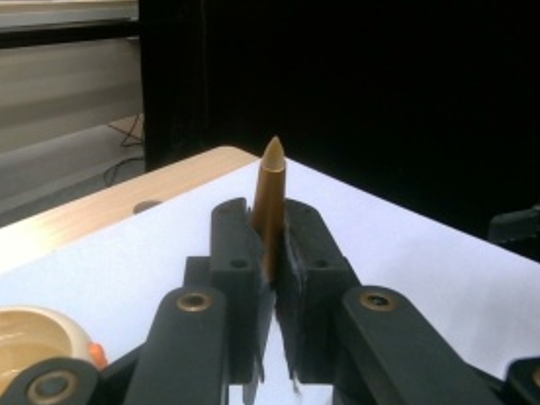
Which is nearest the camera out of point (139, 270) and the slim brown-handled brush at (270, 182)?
the slim brown-handled brush at (270, 182)
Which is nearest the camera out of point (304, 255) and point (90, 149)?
point (304, 255)
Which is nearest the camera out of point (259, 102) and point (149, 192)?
point (149, 192)
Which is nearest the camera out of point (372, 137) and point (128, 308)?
point (128, 308)
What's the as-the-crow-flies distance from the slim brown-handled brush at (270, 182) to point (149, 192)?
52.0 centimetres
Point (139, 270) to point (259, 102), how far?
109.0 centimetres
